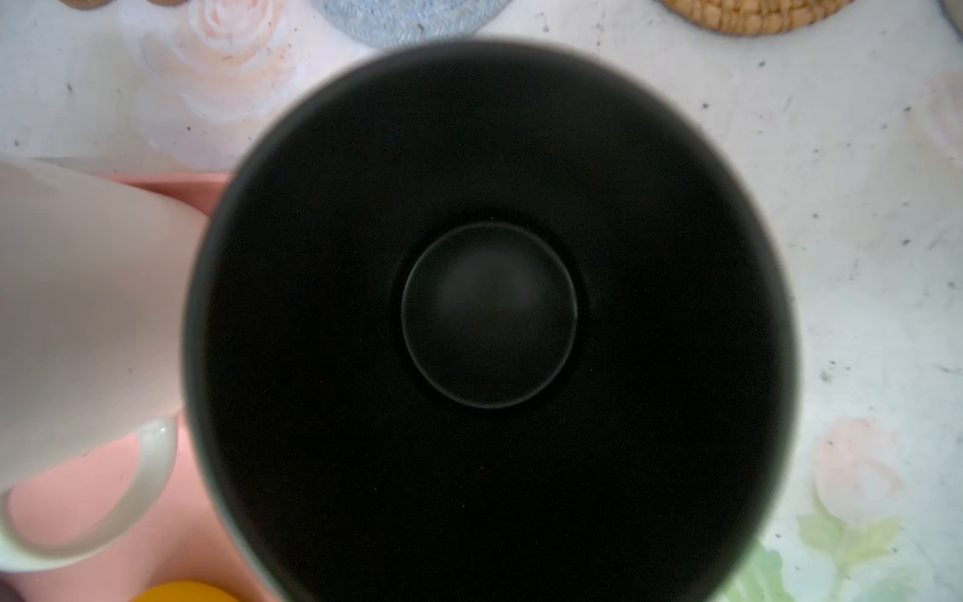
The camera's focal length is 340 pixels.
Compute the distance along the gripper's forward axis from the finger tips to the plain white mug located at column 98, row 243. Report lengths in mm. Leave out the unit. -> 26
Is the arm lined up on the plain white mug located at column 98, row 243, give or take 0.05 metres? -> no
